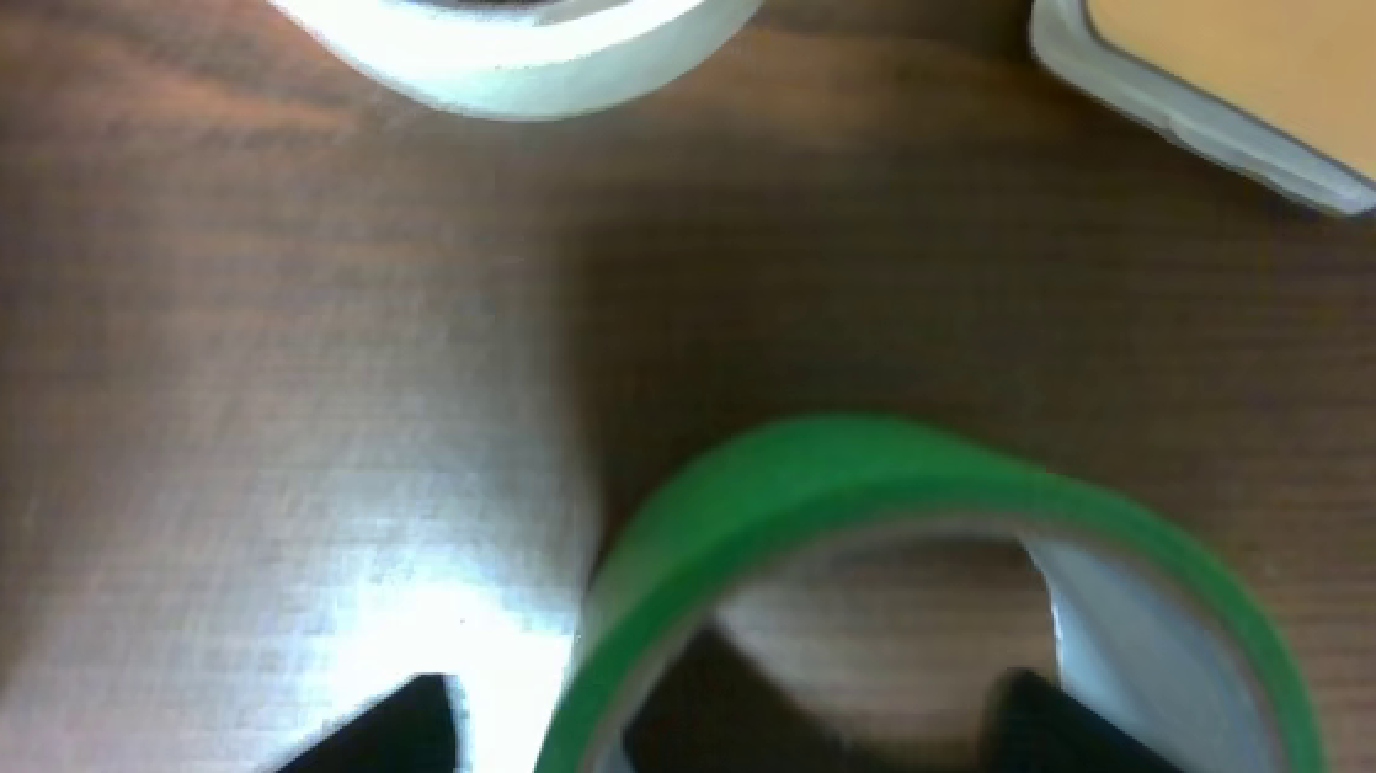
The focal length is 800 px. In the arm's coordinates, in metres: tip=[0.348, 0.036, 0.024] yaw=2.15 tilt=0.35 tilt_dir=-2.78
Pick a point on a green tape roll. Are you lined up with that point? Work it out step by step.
Green tape roll: pixel (1177, 663)
Spot straight below the gripper: (706, 630)
Gap right in the picture ≈ 0.076 m
Gap up in the picture ≈ -0.003 m
Picture right, in the arm's axes = (cos(yaw), sin(yaw)) = (cos(2.15), sin(2.15)) = (-0.547, 0.837)
Picture up, in the arm's axes = (-sin(yaw), cos(yaw)) = (-0.837, -0.547)
Move = gap right × picture right + gap up × picture up = 0.076 × (-0.547, 0.837) + (-0.003) × (-0.837, -0.547) = (-0.039, 0.065) m
Target = tip + move = (0.348, 0.036) + (-0.039, 0.065) = (0.309, 0.101) m
Length of the move = √((-0.039)² + 0.065²) = 0.076 m
Lined up (within 0.02 m)? 0.076 ≥ 0.02, so no
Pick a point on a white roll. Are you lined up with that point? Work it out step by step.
White roll: pixel (493, 65)
Spot straight below the gripper: (706, 630)
Gap right in the picture ≈ -0.031 m
Gap up in the picture ≈ 0.085 m
Picture right, in the arm's axes = (cos(yaw), sin(yaw)) = (cos(2.15), sin(2.15)) = (-0.547, 0.837)
Picture up, in the arm's axes = (-sin(yaw), cos(yaw)) = (-0.837, -0.547)
Move = gap right × picture right + gap up × picture up = -0.031 × (-0.547, 0.837) + 0.085 × (-0.837, -0.547) = (-0.054, -0.072) m
Target = tip + move = (0.348, 0.036) + (-0.054, -0.072) = (0.294, -0.036) m
Length of the move = √((-0.054)² + (-0.072)²) = 0.090 m
Lined up (within 0.02 m)? 0.090 ≥ 0.02, so no
